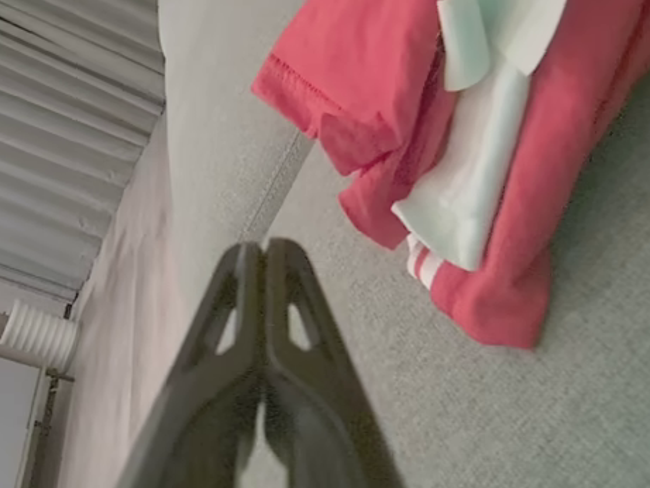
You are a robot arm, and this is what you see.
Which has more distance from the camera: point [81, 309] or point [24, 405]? Measured from the camera, the farther of point [24, 405] and point [81, 309] is point [81, 309].
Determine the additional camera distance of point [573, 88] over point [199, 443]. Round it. Along the viewing axis, point [573, 88] lies beyond point [199, 443] by 10 cm.
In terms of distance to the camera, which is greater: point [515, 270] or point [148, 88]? Of point [515, 270] and point [148, 88], the one sitting further away is point [148, 88].
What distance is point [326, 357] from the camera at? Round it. The distance between the lens and point [326, 357] is 8 cm.
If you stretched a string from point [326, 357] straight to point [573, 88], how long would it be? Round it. Straight-line distance, point [326, 357] to point [573, 88]: 11 cm.
